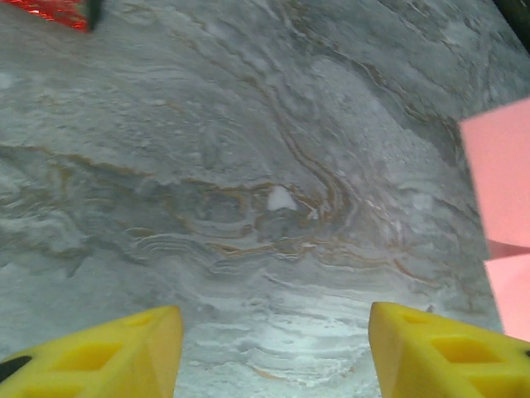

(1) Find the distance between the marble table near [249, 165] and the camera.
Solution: ~22.7 cm
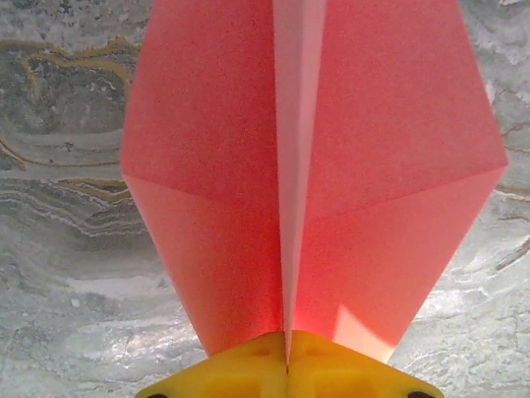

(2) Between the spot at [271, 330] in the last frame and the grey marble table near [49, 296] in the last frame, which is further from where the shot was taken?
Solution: the grey marble table near [49, 296] in the last frame
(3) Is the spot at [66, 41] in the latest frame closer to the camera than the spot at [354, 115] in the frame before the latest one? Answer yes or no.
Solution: yes
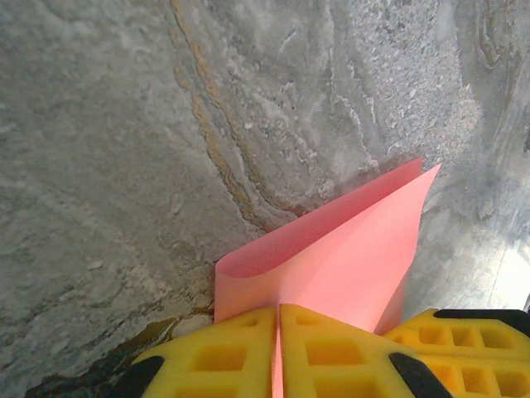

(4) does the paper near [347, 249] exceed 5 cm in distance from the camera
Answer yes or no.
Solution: yes
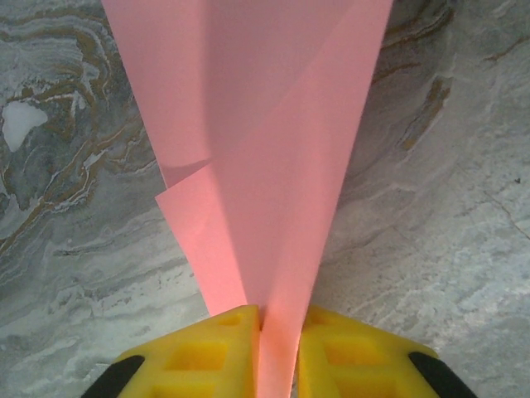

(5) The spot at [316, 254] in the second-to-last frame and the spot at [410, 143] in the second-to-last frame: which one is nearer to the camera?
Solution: the spot at [316, 254] in the second-to-last frame
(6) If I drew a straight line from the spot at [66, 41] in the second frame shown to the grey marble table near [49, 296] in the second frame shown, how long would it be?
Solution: ~7.8 cm
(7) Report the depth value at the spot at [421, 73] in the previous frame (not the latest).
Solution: ~10.9 cm
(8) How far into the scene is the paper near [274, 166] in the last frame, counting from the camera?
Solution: ~10.3 cm
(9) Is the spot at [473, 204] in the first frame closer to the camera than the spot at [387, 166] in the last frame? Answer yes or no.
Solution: no
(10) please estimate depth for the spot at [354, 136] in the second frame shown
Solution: ~7.1 cm
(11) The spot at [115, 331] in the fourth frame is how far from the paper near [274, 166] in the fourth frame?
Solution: ~8.4 cm
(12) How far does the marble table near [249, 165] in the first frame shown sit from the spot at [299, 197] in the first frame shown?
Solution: ~4.2 cm
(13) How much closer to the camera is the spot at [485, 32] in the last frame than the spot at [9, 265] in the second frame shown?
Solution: 2.6 cm
